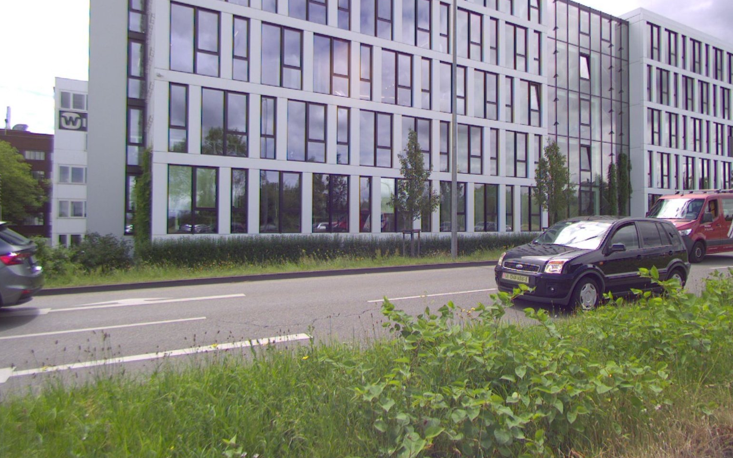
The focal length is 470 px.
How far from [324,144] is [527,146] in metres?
15.0

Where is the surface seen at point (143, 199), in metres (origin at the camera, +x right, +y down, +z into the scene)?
(-9.88, -1.26, 21.47)

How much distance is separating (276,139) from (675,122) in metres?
36.7

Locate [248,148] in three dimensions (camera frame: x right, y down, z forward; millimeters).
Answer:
(-5622, -3717, 22741)

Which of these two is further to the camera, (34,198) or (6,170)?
(34,198)

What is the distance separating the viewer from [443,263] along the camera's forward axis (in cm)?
1346

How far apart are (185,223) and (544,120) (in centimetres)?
2425

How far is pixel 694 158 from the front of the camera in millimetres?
41887

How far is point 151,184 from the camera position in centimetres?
2089

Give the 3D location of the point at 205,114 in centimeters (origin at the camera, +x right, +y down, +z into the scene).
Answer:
(-925, -639, 2756)

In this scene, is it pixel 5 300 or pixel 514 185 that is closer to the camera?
pixel 5 300

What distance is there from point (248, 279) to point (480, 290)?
16.4ft

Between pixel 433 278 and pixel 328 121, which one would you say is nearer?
pixel 433 278

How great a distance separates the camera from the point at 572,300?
790 cm

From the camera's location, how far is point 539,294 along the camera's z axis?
857cm

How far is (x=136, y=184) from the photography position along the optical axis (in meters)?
21.7

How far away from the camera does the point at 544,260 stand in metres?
7.94

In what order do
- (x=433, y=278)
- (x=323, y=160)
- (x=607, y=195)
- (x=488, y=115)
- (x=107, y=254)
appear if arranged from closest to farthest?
(x=433, y=278) → (x=107, y=254) → (x=323, y=160) → (x=488, y=115) → (x=607, y=195)

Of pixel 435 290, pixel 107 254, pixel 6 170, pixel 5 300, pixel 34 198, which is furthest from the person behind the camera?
pixel 34 198

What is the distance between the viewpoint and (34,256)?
6.85 meters

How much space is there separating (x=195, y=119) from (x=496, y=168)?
60.6ft

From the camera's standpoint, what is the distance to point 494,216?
30.6m

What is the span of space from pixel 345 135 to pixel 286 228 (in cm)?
580
